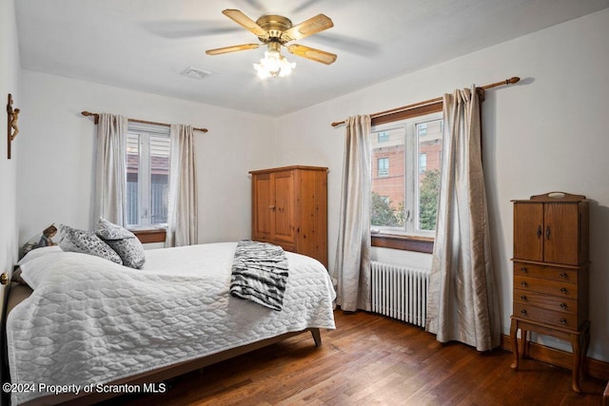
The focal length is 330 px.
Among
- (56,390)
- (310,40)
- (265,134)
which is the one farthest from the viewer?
(265,134)

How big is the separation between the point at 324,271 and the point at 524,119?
1964 millimetres

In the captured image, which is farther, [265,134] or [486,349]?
[265,134]

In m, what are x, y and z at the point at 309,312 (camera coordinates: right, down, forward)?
(0.04, 0.86, 2.62)

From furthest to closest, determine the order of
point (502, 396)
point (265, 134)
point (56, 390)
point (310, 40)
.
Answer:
point (265, 134) > point (310, 40) > point (502, 396) > point (56, 390)

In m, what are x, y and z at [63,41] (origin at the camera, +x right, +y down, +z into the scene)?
(-1.87, -1.25, 2.60)

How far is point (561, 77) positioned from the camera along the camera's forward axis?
2.41 metres

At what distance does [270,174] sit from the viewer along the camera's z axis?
4258 mm

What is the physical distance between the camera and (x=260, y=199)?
4430 millimetres

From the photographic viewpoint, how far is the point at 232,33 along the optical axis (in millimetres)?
2484

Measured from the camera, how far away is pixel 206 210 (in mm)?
4297

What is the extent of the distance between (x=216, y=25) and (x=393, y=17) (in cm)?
123

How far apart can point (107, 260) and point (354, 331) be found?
2.14 metres

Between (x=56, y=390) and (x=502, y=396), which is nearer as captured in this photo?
(x=56, y=390)

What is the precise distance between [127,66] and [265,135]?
2141 millimetres

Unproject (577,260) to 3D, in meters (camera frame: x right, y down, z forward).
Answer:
(1.74, 0.36, 2.14)

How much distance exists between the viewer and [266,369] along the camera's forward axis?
2.39 m

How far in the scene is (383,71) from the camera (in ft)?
10.7

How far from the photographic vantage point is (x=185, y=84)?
3.56m

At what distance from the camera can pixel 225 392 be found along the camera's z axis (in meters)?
2.11

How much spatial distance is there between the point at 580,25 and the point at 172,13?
2793mm

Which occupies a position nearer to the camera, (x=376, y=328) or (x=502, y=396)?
(x=502, y=396)

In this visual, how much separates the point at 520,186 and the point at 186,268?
262 cm
